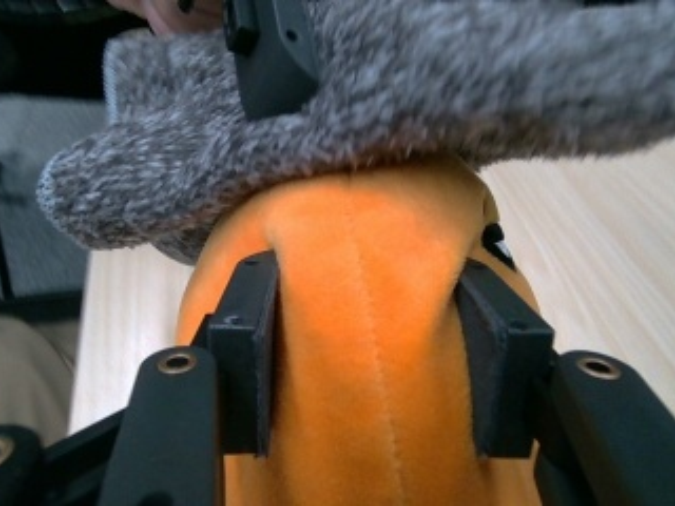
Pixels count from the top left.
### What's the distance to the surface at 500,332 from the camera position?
Approximately 7.3 cm.

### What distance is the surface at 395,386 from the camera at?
Approximately 7.6 cm.

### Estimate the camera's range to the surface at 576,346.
Approximately 24.3 cm.

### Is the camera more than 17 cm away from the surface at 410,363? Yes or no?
no

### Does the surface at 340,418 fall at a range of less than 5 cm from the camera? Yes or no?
no

